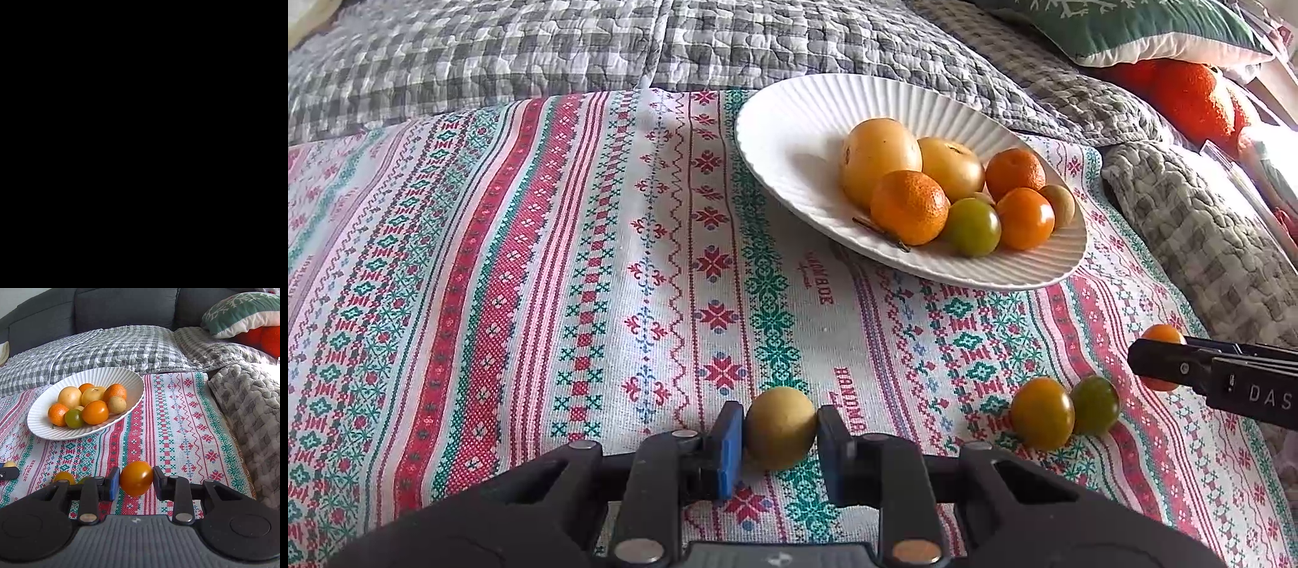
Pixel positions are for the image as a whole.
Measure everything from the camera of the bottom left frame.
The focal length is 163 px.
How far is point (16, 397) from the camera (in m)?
0.378
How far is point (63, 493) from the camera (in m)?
0.074
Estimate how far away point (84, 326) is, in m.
0.737
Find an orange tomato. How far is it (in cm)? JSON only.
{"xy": [136, 478], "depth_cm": 12.7}
